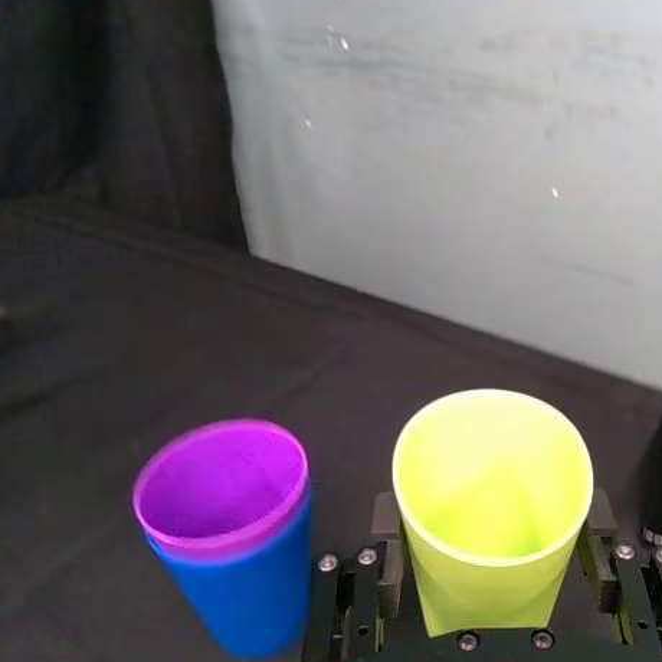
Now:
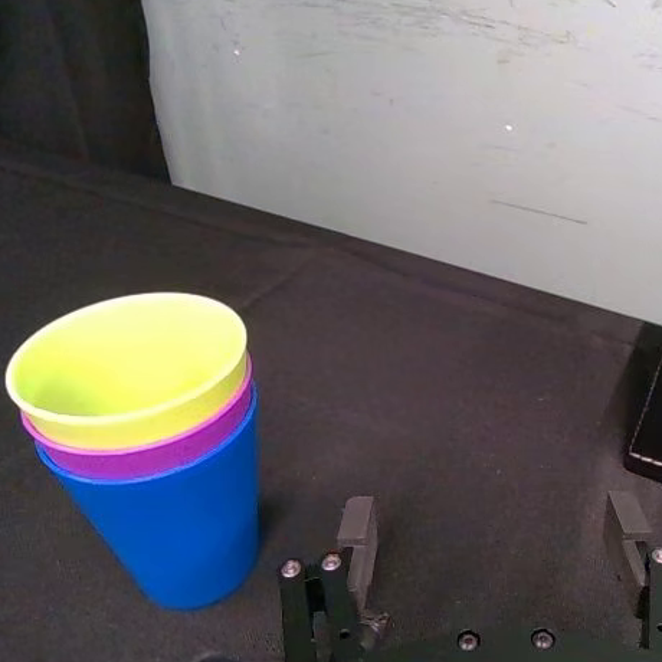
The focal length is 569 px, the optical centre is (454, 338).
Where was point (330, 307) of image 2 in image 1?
[382, 378]
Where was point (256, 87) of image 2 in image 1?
[325, 154]
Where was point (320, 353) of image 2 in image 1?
[371, 424]
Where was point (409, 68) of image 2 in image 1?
[462, 139]
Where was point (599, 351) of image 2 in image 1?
[627, 426]
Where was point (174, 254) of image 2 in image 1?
[250, 325]
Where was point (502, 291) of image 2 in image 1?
[540, 362]
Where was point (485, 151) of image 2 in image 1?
[533, 214]
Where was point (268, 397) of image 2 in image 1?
[325, 466]
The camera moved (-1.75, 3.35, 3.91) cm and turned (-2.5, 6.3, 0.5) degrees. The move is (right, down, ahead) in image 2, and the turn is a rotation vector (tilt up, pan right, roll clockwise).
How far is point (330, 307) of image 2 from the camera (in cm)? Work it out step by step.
In image 1: (382, 378)
Lens distortion: small
Corrected for the turn = (382, 378) rotated by (2.5, -6.3, -0.5) degrees = (318, 355)
Disparity in y = 355 - 307 = 48 px
Pixels from centre = 355 - 338 = 17 px
Depth = (focal length * move down - pixels from centre * move ahead) / disparity = (569 * 3.35 - 17 * 3.91) / 48 = (1906.15 - 66.47) / 48 = 1839.68 / 48 = 38.3 cm
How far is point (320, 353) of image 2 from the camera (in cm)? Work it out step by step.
In image 1: (371, 424)
Lens distortion: small
Corrected for the turn = (371, 424) rotated by (2.5, -6.3, -0.5) degrees = (307, 401)
Disparity in y = 401 - 353 = 48 px
Pixels from centre = 401 - 338 = 63 px
Depth = (focal length * move down - pixels from centre * move ahead) / disparity = (569 * 3.35 - 63 * 3.91) / 48 = (1906.15 - 246.33) / 48 = 1659.82 / 48 = 34.6 cm
